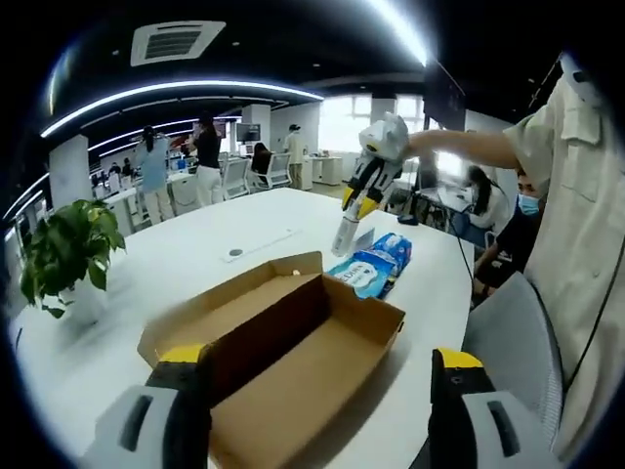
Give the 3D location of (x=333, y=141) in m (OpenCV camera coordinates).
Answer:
(0.277, -2.795, 4.546)

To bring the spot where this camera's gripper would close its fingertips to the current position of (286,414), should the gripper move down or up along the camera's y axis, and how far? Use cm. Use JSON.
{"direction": "down", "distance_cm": 15.9}

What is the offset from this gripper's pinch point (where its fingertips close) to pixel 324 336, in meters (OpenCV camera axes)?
(0.007, 0.089, 0.206)

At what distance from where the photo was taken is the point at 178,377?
6.1 cm

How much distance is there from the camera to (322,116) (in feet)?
14.691

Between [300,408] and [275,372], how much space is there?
0.226 feet

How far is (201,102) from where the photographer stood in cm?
351.4

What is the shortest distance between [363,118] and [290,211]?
14.605 ft

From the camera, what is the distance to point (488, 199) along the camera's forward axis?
4.487 feet

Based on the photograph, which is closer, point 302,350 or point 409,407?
point 409,407

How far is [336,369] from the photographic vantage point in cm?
27.4

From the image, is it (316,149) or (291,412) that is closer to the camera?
(291,412)

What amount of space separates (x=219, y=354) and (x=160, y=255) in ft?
1.717

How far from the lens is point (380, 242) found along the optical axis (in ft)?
1.746

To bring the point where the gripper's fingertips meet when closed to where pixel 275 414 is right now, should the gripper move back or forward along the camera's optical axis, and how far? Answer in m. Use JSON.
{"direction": "forward", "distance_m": 0.080}

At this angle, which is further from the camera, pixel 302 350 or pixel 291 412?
pixel 302 350

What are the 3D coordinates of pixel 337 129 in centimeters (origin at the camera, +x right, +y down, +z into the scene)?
(37.3, -308.0, 441.0)

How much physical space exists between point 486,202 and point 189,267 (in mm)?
2124

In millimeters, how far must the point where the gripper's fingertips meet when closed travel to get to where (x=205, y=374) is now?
73

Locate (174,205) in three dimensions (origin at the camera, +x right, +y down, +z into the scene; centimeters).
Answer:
(-203.3, -66.9, 224.1)

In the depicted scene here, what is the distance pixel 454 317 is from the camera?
366 millimetres

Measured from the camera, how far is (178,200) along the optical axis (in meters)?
2.267

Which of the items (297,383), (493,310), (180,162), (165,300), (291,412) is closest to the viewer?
(291,412)

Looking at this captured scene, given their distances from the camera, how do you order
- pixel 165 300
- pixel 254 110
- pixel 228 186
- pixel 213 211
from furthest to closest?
1. pixel 254 110
2. pixel 228 186
3. pixel 213 211
4. pixel 165 300

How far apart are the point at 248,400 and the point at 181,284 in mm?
340

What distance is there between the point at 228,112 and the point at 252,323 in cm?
703.4

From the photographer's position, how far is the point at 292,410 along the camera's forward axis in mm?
212
